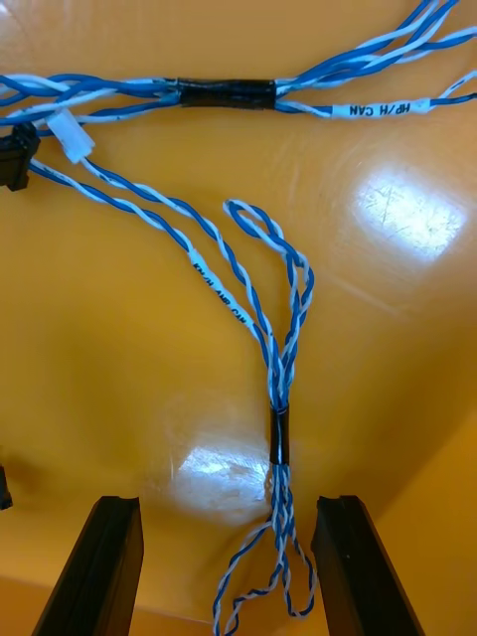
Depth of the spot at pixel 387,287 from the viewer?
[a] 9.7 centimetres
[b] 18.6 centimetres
a
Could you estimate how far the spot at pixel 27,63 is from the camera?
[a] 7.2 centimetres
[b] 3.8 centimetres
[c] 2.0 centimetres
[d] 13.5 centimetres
a
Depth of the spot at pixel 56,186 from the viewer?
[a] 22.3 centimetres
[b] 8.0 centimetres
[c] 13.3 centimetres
b
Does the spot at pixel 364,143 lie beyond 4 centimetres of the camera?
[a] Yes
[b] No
a
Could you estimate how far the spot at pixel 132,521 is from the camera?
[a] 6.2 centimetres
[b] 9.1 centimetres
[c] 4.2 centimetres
b
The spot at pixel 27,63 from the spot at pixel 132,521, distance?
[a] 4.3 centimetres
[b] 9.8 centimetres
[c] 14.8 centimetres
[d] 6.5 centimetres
b
